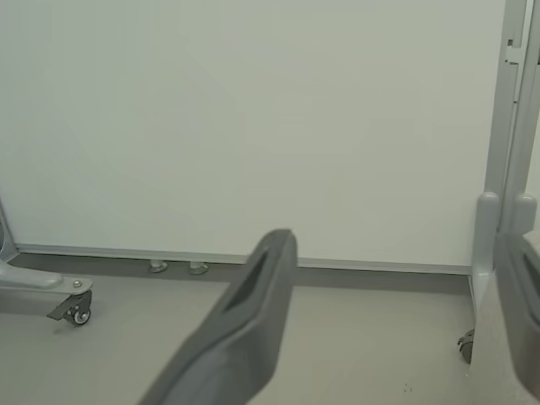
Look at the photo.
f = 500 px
Is pixel (87, 375) more distant from the camera than 40 cm?
A) Yes
B) No
A
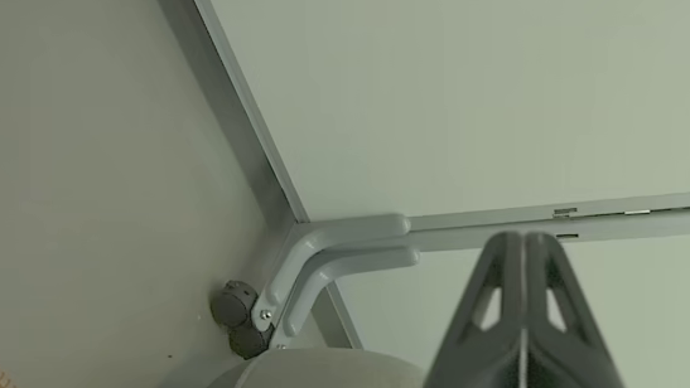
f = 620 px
Is pixel (675, 291) more distant from the camera than 70 cm?
A) No
B) Yes
B
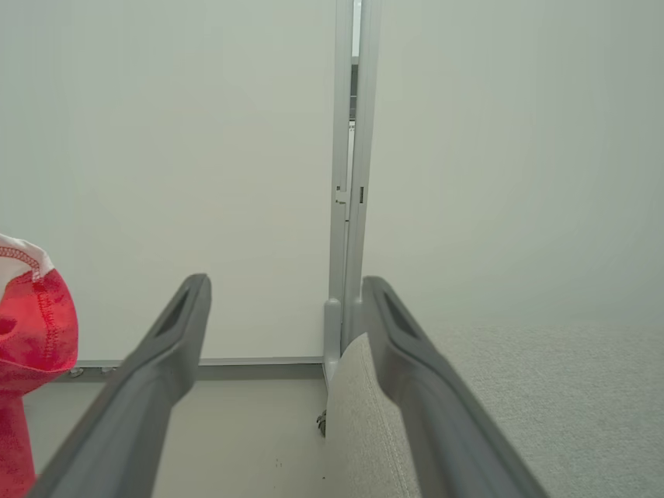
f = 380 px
Is pixel (105, 303) more distant from the camera than 200 cm?
A) No
B) Yes
A
